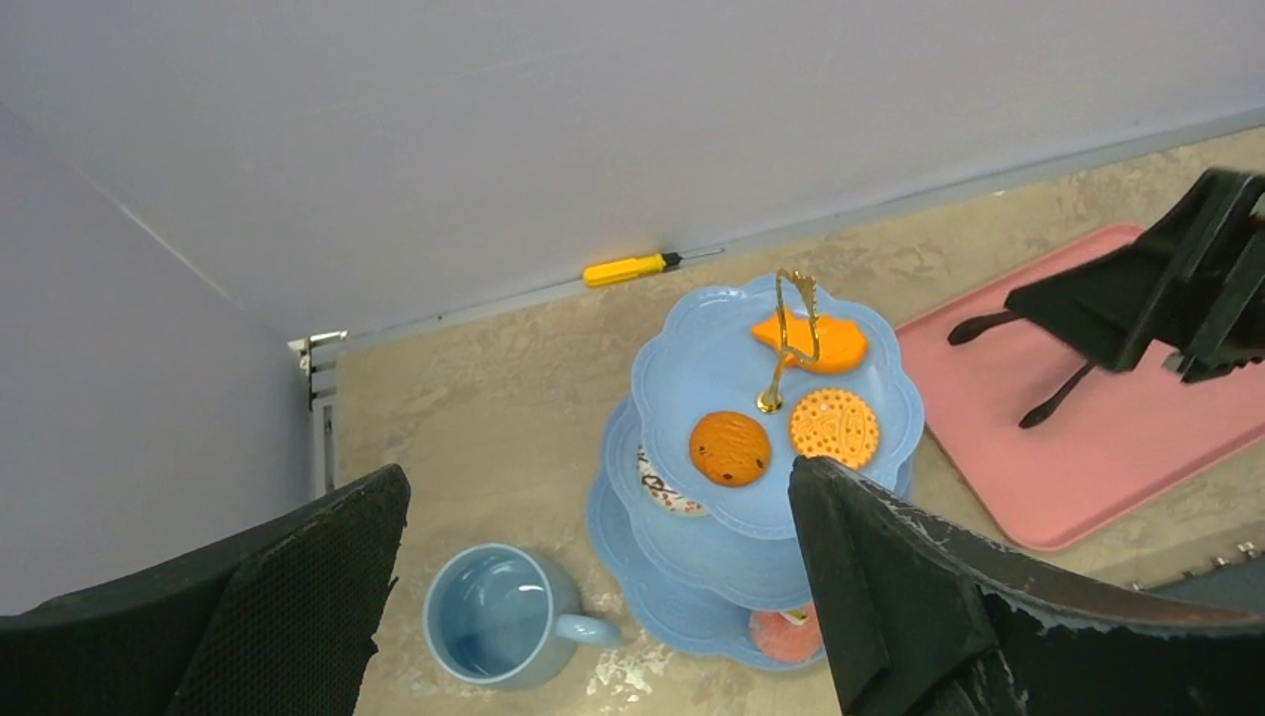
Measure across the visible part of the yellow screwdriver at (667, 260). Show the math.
True size ≈ 14.5 cm
Endpoints: (584, 278), (722, 249)
Size in pixels = √((722 − 584)² + (278 − 249)²) = 141 px
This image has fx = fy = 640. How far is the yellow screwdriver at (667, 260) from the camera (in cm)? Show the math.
Depth = focal length × true size / size in pixels = 640 × 14.5 / 141 = 65.8 cm
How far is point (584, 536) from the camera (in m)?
0.535
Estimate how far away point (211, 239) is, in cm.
51.8
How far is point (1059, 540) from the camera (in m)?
0.501
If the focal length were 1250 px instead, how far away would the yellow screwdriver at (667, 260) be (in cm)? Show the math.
Depth = focal length × true size / size in pixels = 1250 × 14.5 / 141 = 128.5 cm
